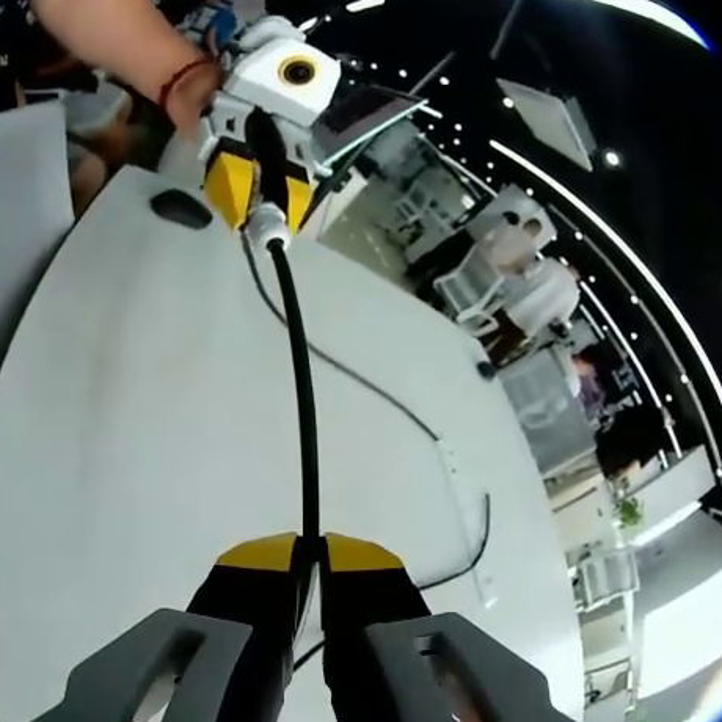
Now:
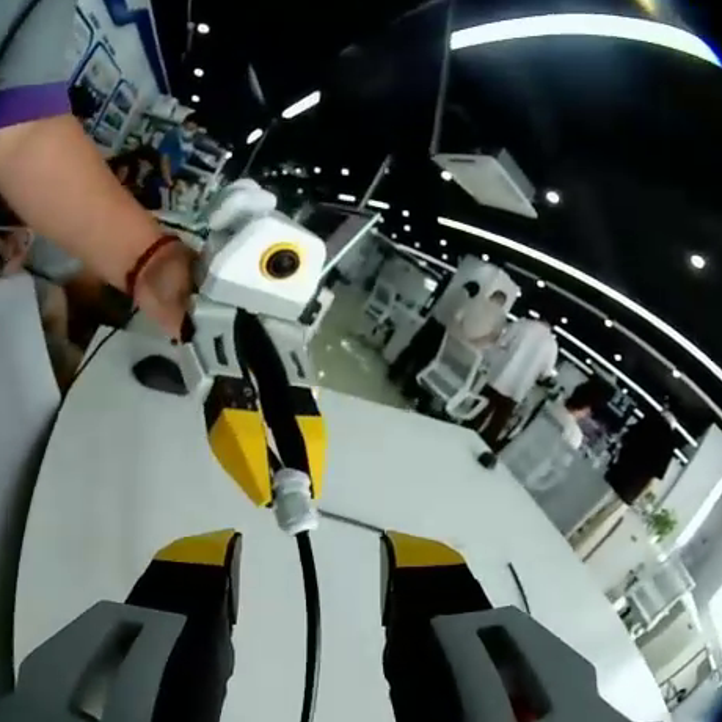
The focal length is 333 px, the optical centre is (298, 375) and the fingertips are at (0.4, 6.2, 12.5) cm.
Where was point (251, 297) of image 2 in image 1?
[267, 96]
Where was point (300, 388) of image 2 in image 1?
[296, 164]
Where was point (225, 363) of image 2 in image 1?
[232, 131]
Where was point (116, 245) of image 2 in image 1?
[156, 65]
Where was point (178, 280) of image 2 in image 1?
[205, 87]
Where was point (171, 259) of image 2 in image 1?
[202, 76]
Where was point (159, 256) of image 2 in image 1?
[192, 73]
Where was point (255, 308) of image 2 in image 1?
[269, 107]
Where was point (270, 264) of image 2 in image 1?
[287, 71]
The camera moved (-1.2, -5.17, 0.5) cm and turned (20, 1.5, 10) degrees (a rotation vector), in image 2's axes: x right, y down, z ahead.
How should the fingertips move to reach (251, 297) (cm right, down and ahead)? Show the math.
Same point in image 1: (267, 96)
Lens distortion: too large to triangulate
Depth by eye ≈ 21.6 cm
Right of the camera = (x − centre x) × depth / focal length = (251 − 298) × 21.6 / 333 = -3.0 cm
Down from the camera = (y − centre y) × depth / focal length = (297 − 375) × 21.6 / 333 = -5.1 cm
Offset = (right, down, depth) − fingertips = (-3.0, -5.1, 21.6) − (0.4, 6.2, 12.5) = (-3.4, -11.3, 9.1) cm
If I closed now, would that point be between the fingertips? no
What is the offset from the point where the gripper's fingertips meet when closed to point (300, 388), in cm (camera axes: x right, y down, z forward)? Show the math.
Same point in image 1: (296, 164)
Lens distortion: too large to triangulate
Depth by eye ≈ 19.8 cm
Right of the camera = (x − centre x) × depth / focal length = (300 − 298) × 19.8 / 333 = 0.1 cm
Down from the camera = (y − centre y) × depth / focal length = (388 − 375) × 19.8 / 333 = 0.8 cm
Offset = (right, down, depth) − fingertips = (0.1, 0.8, 19.8) − (0.4, 6.2, 12.5) = (-0.3, -5.4, 7.3) cm
If I closed now, would that point be between the fingertips? no
